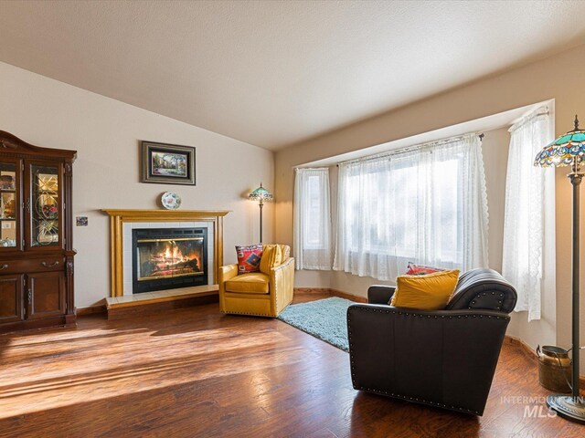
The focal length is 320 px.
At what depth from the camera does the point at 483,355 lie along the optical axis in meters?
1.93

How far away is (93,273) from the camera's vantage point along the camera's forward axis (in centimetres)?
431

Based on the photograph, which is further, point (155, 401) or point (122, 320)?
point (122, 320)

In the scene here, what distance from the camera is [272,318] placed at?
4023 millimetres

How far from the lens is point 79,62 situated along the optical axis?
3.51 m

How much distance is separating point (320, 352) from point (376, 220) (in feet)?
7.13

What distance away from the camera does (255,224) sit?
5.68 m

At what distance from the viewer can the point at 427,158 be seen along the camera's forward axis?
3.85 m

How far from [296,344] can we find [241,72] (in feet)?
9.28

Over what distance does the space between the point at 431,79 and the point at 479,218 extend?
1.51m

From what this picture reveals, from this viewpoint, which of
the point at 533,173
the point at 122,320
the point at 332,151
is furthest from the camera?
the point at 332,151

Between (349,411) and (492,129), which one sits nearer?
(349,411)

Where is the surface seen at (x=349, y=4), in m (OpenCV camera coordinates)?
(0.39, -1.47, 2.17)

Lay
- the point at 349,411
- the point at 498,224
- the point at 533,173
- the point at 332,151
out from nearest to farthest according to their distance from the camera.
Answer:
the point at 349,411, the point at 533,173, the point at 498,224, the point at 332,151

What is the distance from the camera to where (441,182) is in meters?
3.70

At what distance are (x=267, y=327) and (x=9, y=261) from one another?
2912 millimetres

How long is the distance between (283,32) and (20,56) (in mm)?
3149

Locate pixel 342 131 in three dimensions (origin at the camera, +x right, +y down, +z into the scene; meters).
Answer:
(0.71, -1.24, 4.52)

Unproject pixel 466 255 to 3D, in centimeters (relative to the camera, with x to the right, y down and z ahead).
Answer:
(188, 39, 343)

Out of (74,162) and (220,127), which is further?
(220,127)

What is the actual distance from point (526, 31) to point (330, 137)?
272cm

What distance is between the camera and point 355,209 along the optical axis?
486cm

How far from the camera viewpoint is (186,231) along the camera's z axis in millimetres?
4992
